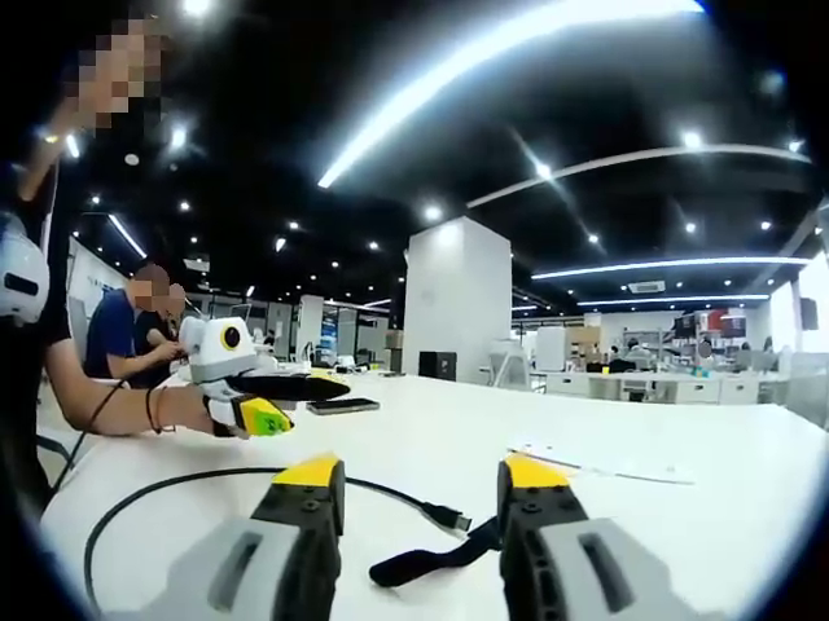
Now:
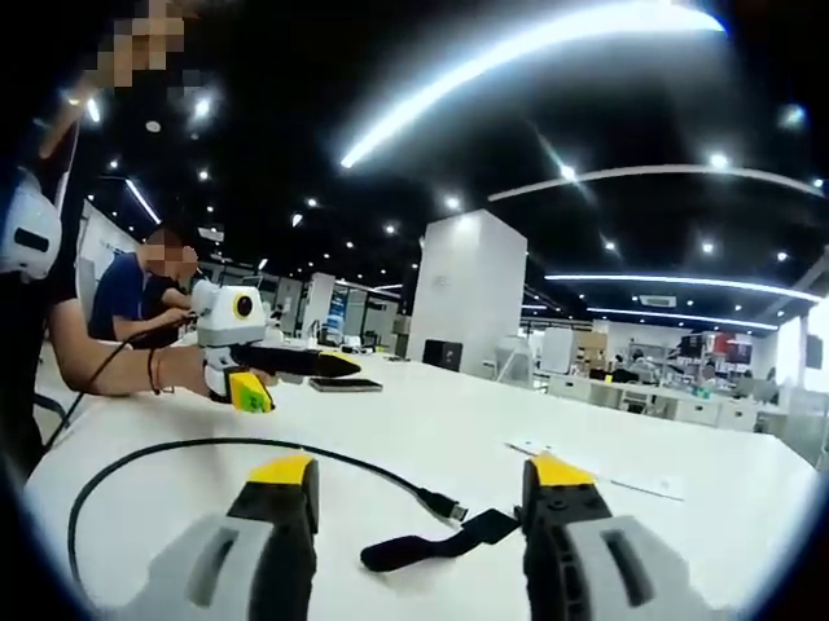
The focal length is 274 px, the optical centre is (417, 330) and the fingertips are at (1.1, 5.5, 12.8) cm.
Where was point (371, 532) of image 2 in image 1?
[379, 549]
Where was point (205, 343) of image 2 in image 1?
[199, 379]
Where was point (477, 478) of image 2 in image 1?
[476, 486]
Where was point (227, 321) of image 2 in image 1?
[216, 355]
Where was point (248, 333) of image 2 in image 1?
[238, 363]
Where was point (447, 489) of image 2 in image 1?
[448, 501]
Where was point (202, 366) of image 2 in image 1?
[203, 401]
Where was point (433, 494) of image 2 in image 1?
[436, 507]
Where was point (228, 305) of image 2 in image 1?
[216, 339]
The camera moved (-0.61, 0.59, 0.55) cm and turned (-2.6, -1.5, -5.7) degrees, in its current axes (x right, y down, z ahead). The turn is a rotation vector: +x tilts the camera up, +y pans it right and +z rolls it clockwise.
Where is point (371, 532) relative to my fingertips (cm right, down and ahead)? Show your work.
Same point in image 1: (379, 549)
Lens distortion: too large to triangulate
Depth by eye: about 15.1 cm
Right of the camera: about -3.2 cm
Down from the camera: about 14.2 cm
From the fingertips = (right, down, depth) - fingertips = (-3.2, 14.2, 15.1) - (1.1, 5.5, 12.8) = (-4.3, 8.7, 2.3) cm
Between the fingers? no
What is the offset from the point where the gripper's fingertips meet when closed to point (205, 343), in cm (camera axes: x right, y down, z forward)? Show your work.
Same point in image 1: (199, 379)
Lens distortion: too large to triangulate
Depth by eye: about 21.5 cm
Right of the camera: about -21.4 cm
Down from the camera: about 1.3 cm
From the fingertips = (right, down, depth) - fingertips = (-21.4, 1.3, 21.5) - (1.1, 5.5, 12.8) = (-22.5, -4.2, 8.7) cm
Between the fingers? no
